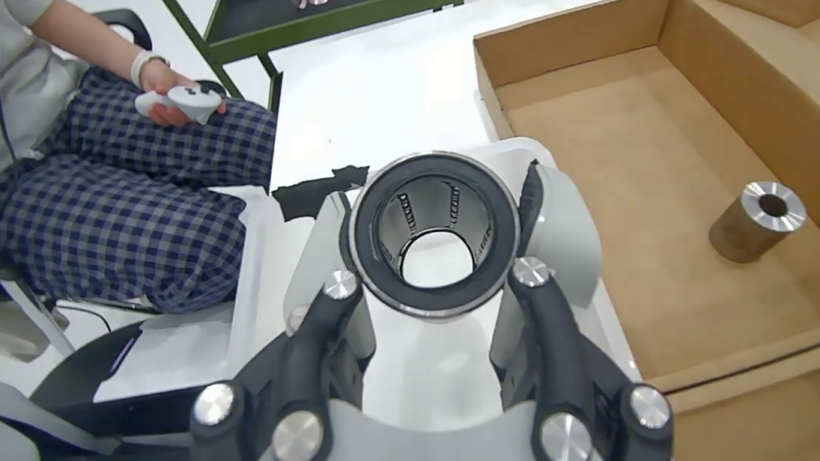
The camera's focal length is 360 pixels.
If the arm on the image's left takes whichever of the two is further left, which does it take, the metal cylinder at [768, 212] or the controller? Format: JSON

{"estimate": "the controller"}

Is pulling the controller to the left in the photo a way to move it away from the metal cylinder at [768, 212]? Format: JSON

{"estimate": "yes"}

If the controller and the metal cylinder at [768, 212] swapped places, would the controller look bigger to the camera afterward? Format: JSON

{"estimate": "yes"}

If both were the same real size, which would look bigger in the photo: the metal cylinder at [768, 212] or the controller? Format: JSON

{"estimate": "the metal cylinder"}

